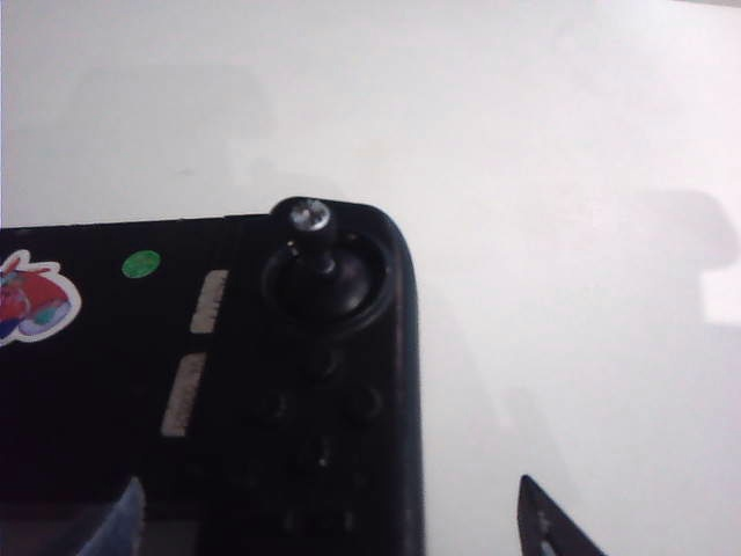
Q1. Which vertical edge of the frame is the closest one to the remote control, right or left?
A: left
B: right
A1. A

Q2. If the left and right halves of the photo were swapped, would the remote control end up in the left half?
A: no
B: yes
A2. A

